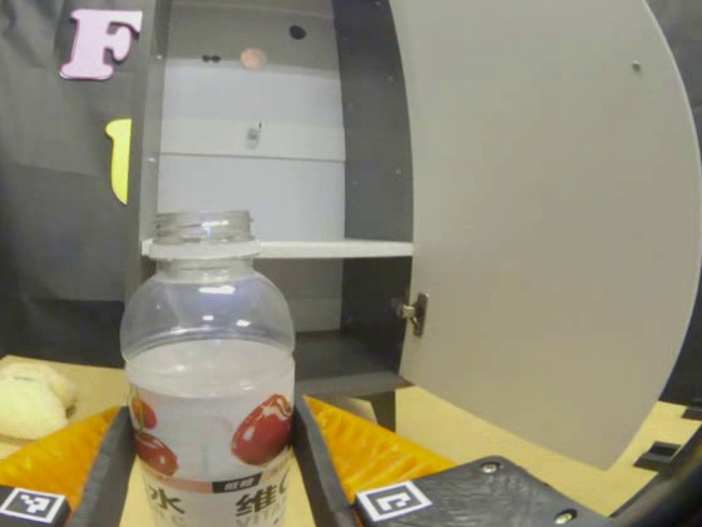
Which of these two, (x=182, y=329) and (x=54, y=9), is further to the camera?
(x=54, y=9)

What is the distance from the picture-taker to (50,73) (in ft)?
2.77

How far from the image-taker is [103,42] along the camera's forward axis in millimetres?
956

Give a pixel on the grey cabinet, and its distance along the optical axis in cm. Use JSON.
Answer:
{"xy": [263, 116], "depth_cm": 73.2}

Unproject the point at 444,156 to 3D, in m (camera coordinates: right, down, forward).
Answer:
(0.120, -0.138, 0.468)

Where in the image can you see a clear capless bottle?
(211, 392)

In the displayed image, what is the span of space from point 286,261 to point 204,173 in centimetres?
24.5

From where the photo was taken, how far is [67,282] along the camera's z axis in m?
0.85

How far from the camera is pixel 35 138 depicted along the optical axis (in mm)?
813

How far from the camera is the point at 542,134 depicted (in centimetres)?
32.7

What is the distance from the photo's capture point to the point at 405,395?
0.76 metres

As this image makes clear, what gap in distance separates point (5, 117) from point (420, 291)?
1188mm

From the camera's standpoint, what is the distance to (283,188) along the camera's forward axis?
0.76 m

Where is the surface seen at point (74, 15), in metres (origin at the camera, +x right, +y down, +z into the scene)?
(-0.896, -0.983, 0.887)

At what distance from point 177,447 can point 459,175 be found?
41.9cm

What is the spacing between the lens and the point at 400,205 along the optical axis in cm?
59.2

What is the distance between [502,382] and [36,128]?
125.8 cm

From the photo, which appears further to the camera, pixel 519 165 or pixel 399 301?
pixel 399 301

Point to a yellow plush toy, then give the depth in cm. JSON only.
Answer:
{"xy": [19, 402], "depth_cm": 38.0}
